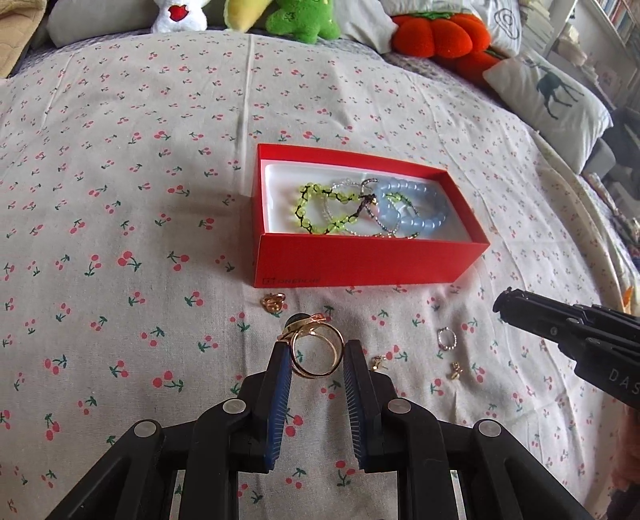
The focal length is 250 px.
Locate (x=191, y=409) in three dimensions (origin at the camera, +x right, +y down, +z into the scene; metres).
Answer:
(-0.075, 0.081, 0.146)

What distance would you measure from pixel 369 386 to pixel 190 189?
0.701 feet

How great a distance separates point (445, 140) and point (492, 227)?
7.14 inches

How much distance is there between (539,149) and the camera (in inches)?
19.10

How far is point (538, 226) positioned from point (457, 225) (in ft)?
0.817

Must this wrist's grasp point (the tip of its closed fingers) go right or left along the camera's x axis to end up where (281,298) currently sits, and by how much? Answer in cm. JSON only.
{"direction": "left", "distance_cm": 2.7}

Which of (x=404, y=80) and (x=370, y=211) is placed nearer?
(x=370, y=211)

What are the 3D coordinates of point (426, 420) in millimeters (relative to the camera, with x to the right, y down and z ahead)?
(29, 42, 70)

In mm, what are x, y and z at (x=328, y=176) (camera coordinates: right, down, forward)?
(6, -75, 232)

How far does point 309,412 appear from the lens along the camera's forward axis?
0.166 metres

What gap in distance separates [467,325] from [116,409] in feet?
0.886

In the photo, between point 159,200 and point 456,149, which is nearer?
point 159,200

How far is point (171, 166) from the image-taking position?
0.767 feet

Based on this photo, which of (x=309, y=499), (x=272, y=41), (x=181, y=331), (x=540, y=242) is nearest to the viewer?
(x=309, y=499)

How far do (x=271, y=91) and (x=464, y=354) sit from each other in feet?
1.234

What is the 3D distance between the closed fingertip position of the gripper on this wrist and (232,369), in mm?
70

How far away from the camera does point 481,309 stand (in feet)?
0.802

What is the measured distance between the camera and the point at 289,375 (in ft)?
0.331

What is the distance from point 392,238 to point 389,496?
0.166 meters

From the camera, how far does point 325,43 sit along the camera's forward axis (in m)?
0.533

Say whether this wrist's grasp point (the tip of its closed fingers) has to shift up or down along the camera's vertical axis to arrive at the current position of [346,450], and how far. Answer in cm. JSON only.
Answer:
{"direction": "down", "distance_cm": 7.6}

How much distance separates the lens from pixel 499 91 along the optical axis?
0.619 metres

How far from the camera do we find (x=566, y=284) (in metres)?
0.310

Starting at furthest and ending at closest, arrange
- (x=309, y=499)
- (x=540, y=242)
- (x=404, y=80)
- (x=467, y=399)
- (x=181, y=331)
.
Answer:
(x=404, y=80), (x=540, y=242), (x=467, y=399), (x=181, y=331), (x=309, y=499)

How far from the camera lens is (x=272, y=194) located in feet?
0.677

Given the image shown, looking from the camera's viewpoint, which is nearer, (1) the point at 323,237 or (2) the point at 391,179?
(1) the point at 323,237

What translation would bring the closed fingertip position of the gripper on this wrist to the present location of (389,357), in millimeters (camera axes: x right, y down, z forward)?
(50, 29, 71)
